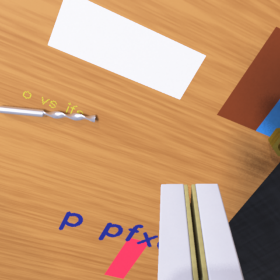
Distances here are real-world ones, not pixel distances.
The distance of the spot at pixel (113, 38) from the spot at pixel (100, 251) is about 8.0 inches.
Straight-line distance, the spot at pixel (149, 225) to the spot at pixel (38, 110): 5.7 inches.
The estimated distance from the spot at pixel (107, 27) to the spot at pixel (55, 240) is 7.9 inches.
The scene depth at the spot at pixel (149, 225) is 13.0 inches.
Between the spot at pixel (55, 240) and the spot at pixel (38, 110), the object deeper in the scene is the spot at pixel (55, 240).
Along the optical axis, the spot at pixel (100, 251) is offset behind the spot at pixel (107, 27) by 4.8 inches.
